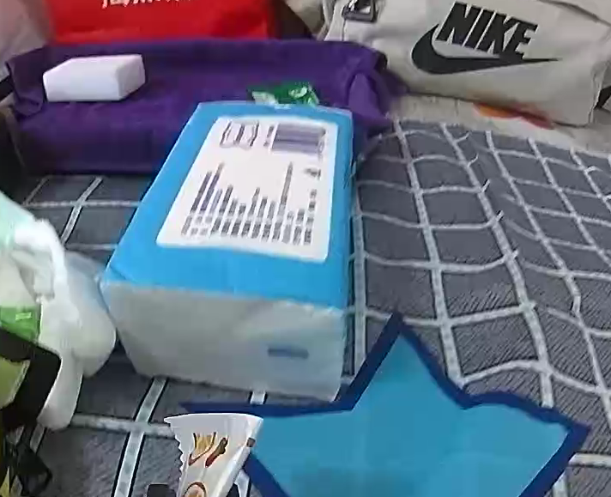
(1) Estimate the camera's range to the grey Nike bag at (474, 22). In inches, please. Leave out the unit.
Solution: 17.4
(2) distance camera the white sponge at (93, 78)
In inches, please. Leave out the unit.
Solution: 16.7
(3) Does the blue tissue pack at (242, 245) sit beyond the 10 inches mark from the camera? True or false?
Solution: False
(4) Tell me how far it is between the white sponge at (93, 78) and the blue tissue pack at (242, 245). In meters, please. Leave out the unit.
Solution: 0.317
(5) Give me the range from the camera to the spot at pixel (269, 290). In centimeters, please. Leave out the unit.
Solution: 18.0
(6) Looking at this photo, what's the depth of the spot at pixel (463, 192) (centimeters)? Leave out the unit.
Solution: 34.2
